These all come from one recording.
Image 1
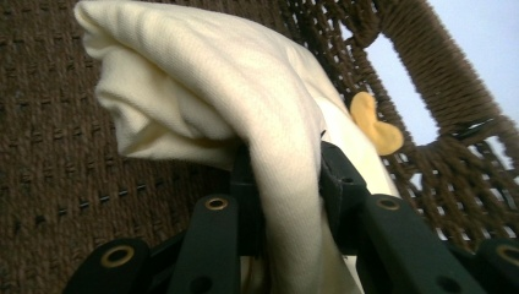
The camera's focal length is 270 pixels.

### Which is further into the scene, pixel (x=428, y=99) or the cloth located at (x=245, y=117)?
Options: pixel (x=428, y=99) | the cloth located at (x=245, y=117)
pixel (x=428, y=99)

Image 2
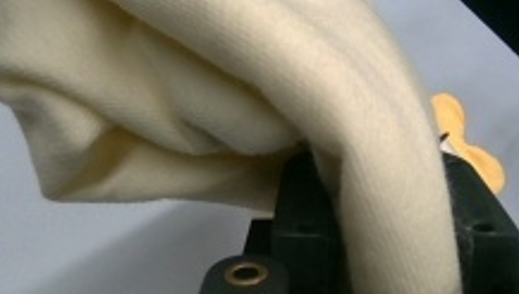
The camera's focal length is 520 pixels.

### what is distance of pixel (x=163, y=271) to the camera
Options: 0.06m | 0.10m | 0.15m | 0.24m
0.24m

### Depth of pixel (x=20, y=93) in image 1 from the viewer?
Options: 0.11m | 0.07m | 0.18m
0.18m

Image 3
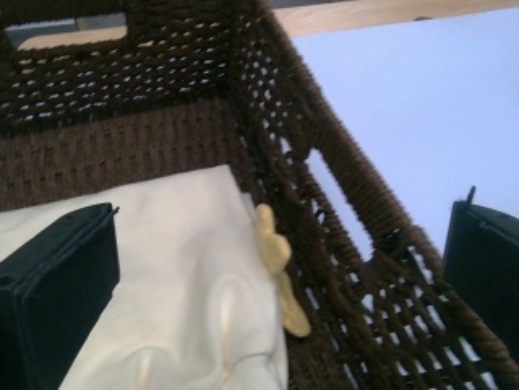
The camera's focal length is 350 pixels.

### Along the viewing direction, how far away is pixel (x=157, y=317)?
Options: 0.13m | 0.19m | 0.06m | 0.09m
0.19m

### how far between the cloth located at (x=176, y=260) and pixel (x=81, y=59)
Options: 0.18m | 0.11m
0.18m

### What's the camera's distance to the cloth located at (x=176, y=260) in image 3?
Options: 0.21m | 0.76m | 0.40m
0.21m

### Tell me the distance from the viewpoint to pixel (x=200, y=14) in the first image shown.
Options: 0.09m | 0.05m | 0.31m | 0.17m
0.09m

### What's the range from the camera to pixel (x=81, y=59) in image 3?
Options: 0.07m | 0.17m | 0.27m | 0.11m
0.27m

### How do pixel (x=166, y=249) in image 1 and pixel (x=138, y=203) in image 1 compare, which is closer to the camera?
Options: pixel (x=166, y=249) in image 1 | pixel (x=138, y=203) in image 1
pixel (x=166, y=249) in image 1

